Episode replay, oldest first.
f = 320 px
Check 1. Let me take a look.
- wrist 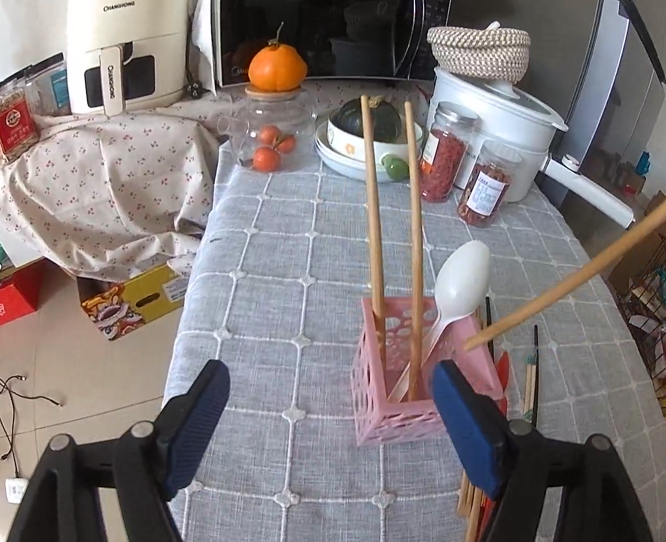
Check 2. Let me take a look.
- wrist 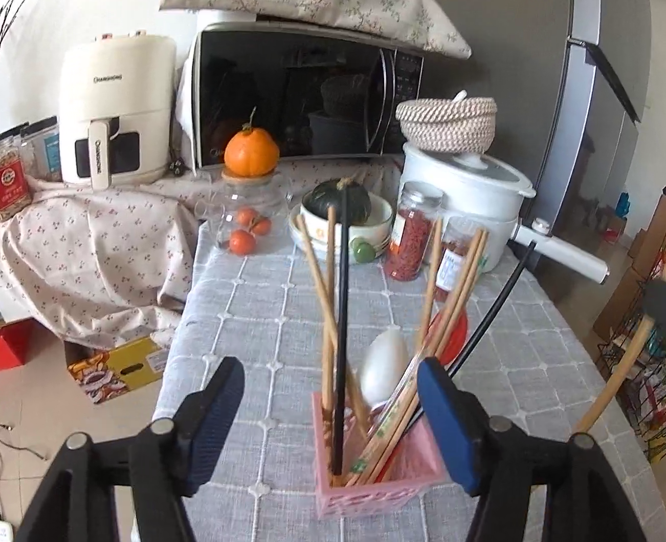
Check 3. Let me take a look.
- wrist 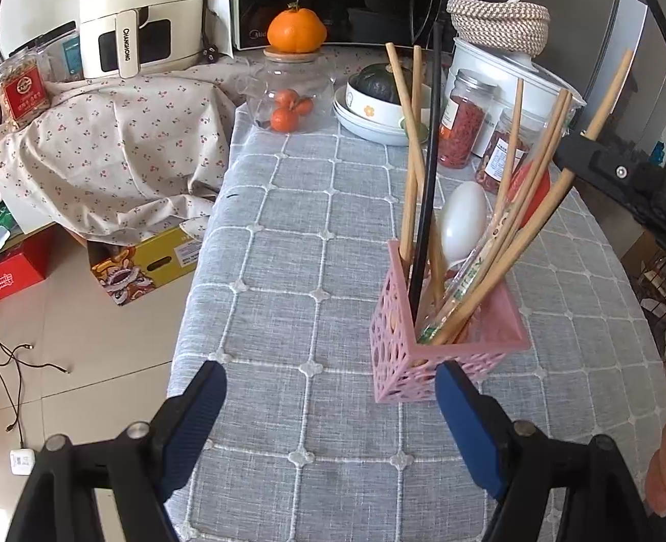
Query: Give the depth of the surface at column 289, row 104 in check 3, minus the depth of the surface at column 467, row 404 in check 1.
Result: 364 mm.
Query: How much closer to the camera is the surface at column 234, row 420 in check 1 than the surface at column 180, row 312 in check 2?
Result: 364 mm.
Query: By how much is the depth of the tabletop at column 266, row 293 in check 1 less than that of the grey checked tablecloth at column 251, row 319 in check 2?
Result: 70 mm.
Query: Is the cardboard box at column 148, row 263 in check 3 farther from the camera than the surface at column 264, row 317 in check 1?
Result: Yes.
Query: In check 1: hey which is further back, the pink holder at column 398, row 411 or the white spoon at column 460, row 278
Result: The white spoon.
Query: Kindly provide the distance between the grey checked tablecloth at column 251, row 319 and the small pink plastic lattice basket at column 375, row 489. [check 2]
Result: 270 mm.
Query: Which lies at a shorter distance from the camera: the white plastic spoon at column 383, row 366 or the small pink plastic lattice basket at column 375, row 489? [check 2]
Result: The small pink plastic lattice basket.
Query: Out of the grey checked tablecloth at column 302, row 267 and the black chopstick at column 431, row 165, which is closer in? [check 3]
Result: The black chopstick.
